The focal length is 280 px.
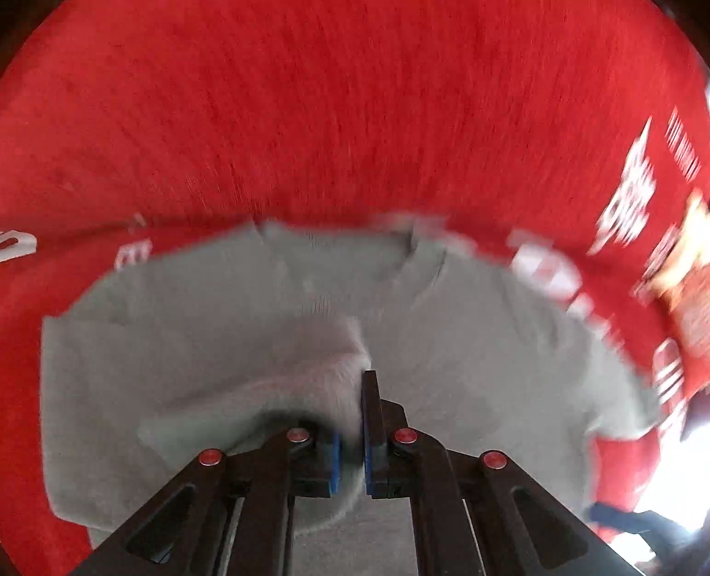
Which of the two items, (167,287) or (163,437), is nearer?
(163,437)

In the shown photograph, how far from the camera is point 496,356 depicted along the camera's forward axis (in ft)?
0.679

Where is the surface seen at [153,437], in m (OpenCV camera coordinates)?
(-0.124, 0.089, 0.123)

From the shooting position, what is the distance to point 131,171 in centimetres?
16.6

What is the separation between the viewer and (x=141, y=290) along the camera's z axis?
0.175 m

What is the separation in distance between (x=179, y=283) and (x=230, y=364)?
0.257 feet

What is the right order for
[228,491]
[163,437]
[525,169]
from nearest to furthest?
[228,491]
[163,437]
[525,169]

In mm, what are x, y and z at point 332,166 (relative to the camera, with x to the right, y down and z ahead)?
(-18, -100, 217)

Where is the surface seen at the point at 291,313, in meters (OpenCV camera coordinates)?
(-0.045, 0.018, 0.198)

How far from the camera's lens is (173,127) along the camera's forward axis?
148 millimetres

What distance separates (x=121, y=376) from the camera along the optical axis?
13.7 centimetres

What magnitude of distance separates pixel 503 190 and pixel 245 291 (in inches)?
10.30

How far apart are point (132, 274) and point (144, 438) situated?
0.128 m

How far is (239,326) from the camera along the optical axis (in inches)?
7.02

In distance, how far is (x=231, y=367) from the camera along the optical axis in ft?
0.534

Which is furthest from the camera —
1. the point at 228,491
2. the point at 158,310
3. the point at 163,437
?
the point at 158,310

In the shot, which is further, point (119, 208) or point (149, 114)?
point (119, 208)

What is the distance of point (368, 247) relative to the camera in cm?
25.4

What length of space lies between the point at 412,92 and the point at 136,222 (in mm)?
257

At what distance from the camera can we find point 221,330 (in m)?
0.173

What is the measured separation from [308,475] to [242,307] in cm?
14.0

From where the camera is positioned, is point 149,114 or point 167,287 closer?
point 149,114

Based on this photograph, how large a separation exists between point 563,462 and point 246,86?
381 millimetres
